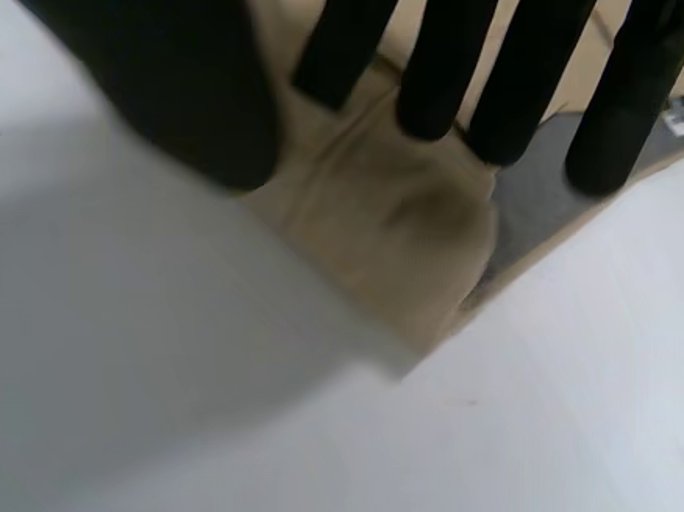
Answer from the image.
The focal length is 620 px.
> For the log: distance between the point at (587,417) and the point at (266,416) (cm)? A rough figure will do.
10 cm
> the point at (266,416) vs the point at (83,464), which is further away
The point at (266,416)
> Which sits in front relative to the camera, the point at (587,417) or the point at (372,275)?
The point at (372,275)
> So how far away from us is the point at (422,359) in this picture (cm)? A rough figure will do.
16 cm
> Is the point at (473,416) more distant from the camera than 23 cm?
No
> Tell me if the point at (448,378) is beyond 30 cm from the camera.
No
